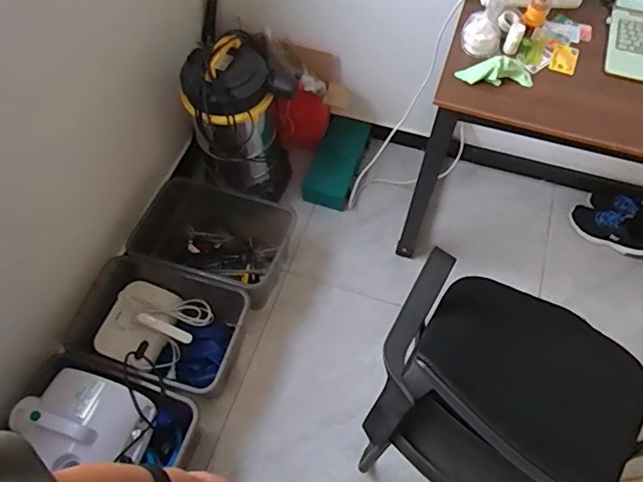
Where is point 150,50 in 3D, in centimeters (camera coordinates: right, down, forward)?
(-50.3, -56.1, 150.7)

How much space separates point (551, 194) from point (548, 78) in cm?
72.8

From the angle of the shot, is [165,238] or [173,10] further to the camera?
[165,238]

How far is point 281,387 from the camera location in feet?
4.853

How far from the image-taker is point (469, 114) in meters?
1.127

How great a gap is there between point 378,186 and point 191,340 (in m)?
0.828

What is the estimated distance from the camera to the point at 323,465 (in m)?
1.357

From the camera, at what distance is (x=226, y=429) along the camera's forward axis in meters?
1.453

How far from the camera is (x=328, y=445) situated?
4.514 feet

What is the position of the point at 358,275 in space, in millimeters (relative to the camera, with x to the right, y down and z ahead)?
(122, 113, 1705)

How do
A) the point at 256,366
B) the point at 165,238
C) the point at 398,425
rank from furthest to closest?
the point at 165,238, the point at 256,366, the point at 398,425

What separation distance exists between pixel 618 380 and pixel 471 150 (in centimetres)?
94.4

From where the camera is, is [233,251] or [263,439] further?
[233,251]

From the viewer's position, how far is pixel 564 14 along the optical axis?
1235 millimetres

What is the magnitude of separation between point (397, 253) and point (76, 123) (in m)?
1.042

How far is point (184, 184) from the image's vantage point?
63.29 inches

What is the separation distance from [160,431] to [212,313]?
378 mm

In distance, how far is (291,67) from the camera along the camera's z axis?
1.702 metres

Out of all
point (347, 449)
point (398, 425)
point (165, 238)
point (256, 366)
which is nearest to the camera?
point (398, 425)

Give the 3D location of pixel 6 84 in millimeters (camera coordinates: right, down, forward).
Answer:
(-707, -352, 1151)

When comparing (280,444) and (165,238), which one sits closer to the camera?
(280,444)

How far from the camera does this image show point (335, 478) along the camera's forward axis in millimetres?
1338

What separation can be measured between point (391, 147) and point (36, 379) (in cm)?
128.1
